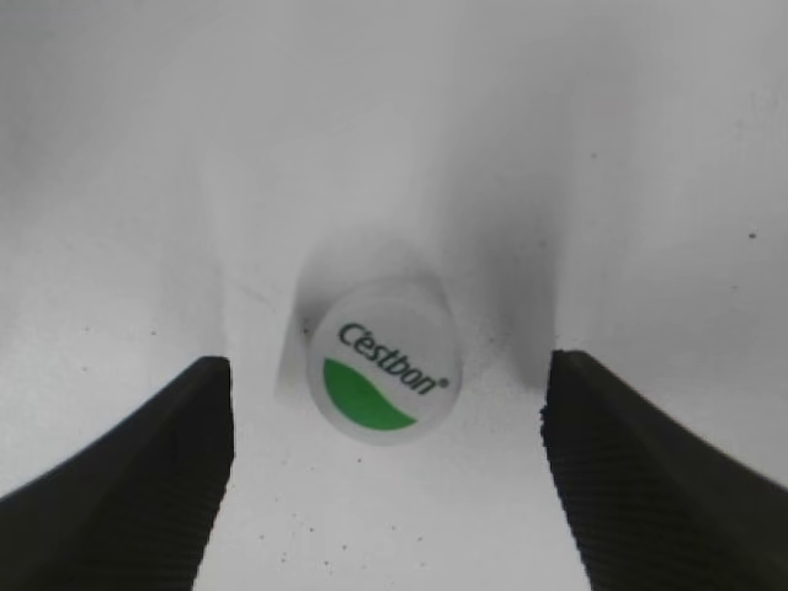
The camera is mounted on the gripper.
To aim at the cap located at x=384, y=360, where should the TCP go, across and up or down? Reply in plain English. The sideways and vertical offset from the gripper's axis to the cap located at x=384, y=360 is 0.0 inches to the left and 0.5 inches up.
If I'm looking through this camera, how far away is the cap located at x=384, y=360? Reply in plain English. The picture puts the cap located at x=384, y=360 at a depth of 4.4 inches.
